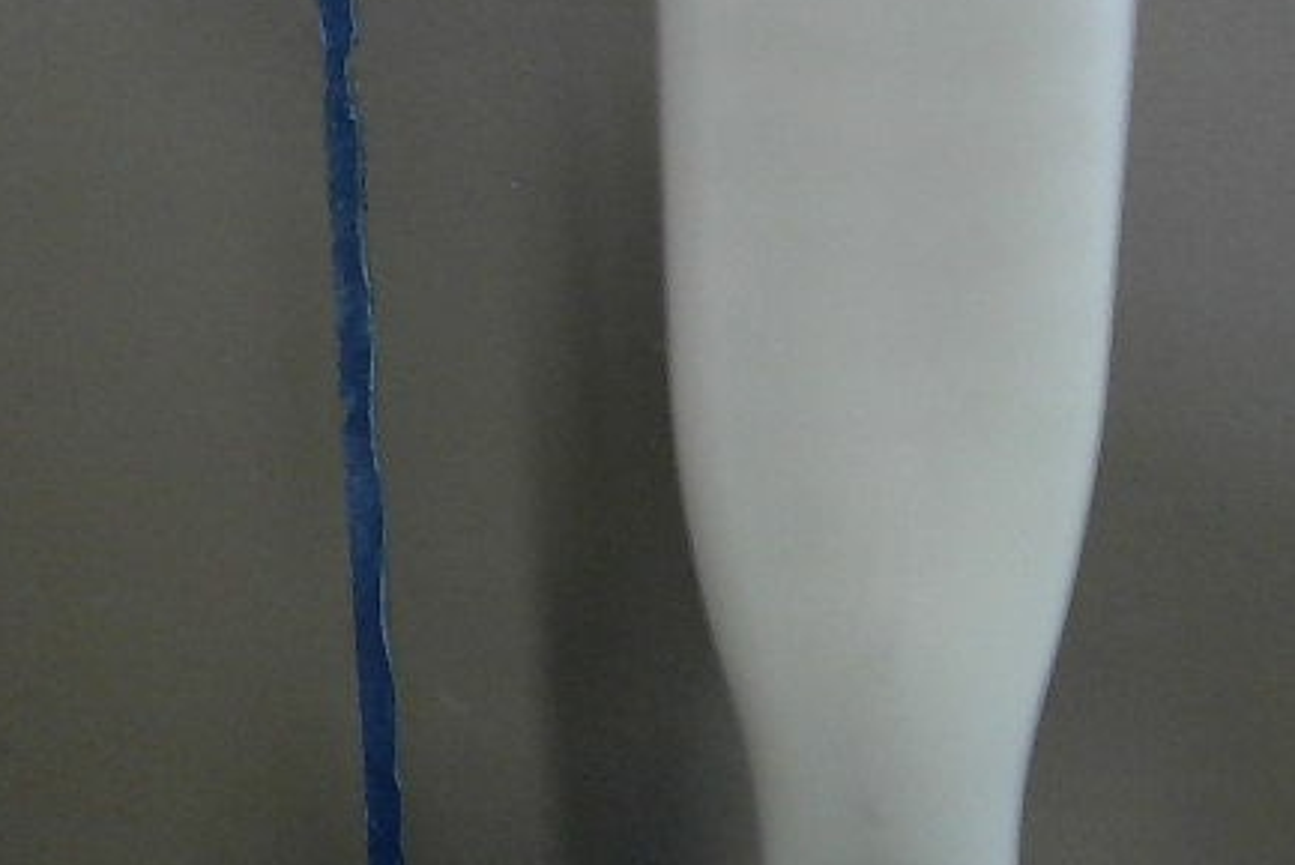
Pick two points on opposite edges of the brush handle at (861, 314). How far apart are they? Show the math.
Actual size ≈ 3.9 cm
Opposite edges: (671, 314), (1108, 314)
Size in the image = 1108 - 671 = 437 px
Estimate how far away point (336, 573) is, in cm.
35.3
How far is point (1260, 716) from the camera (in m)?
0.337
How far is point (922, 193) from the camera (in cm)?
11.6
